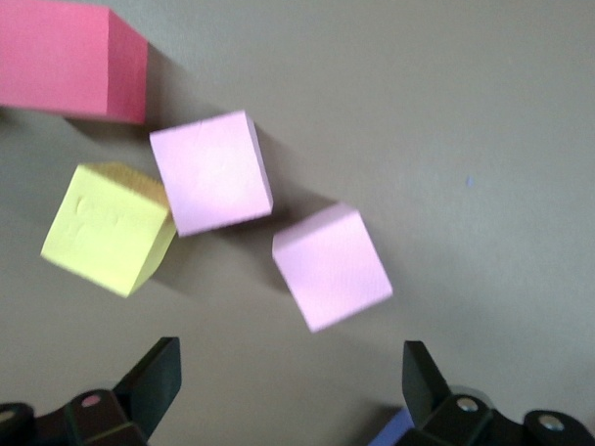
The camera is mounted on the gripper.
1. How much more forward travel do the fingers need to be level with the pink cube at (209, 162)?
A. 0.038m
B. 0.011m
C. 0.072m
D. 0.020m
C
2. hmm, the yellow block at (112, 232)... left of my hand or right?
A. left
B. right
A
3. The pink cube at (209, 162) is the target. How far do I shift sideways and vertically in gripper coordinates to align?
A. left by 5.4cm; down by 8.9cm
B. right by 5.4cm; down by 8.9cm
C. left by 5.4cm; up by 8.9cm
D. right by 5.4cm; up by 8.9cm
C
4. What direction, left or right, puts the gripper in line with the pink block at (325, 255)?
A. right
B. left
A
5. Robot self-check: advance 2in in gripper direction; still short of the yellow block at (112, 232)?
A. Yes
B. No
A
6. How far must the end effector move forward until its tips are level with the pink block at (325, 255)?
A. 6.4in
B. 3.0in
B
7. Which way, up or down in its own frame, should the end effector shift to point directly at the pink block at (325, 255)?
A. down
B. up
B
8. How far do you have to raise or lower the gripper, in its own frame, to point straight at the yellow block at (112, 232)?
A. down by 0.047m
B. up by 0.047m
B
